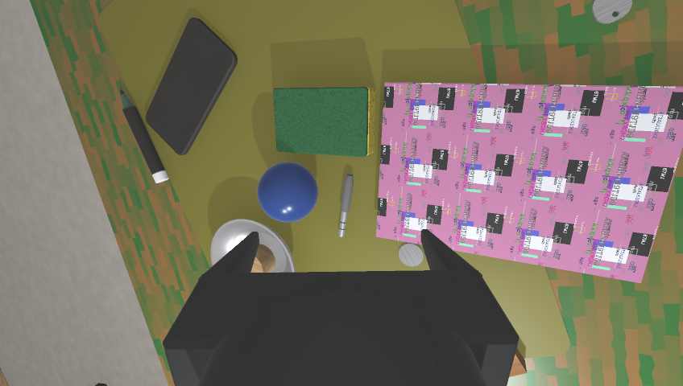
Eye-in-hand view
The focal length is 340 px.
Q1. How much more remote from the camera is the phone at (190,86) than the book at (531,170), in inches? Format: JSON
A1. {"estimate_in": 4.5}

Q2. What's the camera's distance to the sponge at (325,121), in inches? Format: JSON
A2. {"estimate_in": 12.4}

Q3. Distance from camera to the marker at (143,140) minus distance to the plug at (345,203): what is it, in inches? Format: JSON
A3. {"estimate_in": 3.0}

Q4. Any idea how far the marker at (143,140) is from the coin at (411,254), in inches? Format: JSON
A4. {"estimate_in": 13.7}

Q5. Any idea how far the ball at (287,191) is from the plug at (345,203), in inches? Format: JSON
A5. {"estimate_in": 2.5}

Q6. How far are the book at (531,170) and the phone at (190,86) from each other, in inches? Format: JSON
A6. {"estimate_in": 13.9}

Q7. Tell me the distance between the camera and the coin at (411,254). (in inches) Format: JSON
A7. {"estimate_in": 13.6}

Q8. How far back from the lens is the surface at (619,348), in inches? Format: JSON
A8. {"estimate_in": 11.8}

